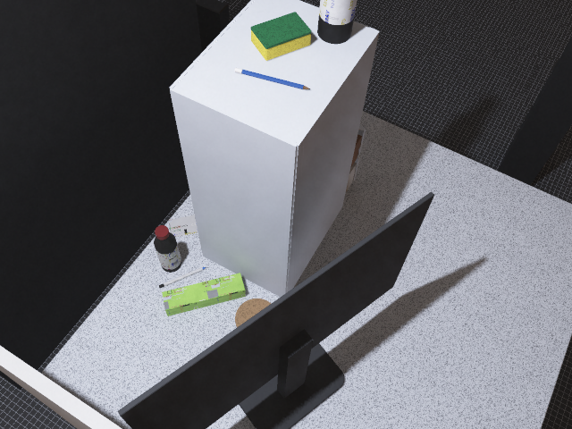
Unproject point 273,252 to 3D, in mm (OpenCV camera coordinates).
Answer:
(-25, 78, 1169)

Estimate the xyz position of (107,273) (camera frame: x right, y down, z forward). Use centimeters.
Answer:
(-62.6, 20.5, 198.7)

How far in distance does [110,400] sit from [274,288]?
0.43m

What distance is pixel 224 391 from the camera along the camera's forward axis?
96.8cm

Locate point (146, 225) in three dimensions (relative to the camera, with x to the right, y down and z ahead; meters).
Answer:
(-0.514, 0.041, 2.080)

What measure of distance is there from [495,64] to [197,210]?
2.04 metres

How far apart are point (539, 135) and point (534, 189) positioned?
25.62 inches

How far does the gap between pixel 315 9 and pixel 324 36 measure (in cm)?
8.5

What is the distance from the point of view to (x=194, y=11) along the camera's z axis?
1.72m

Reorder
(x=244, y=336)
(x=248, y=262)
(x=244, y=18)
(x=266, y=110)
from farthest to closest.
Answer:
(x=248, y=262)
(x=244, y=18)
(x=266, y=110)
(x=244, y=336)

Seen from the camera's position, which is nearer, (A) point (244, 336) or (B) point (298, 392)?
(A) point (244, 336)

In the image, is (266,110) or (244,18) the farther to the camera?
(244,18)

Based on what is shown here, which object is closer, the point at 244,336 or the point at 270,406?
the point at 244,336

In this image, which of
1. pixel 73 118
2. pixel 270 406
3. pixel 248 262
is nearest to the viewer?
pixel 270 406

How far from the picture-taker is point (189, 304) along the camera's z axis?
1.28m

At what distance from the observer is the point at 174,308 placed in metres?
1.28

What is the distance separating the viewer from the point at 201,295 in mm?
1293

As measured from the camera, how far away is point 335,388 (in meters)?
1.22

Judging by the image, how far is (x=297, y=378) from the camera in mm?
1139

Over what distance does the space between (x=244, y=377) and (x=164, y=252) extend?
40.7 cm

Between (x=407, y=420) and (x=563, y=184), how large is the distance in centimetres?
155.2

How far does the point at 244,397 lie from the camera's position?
1.08m

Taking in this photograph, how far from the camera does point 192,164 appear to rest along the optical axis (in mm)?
1060
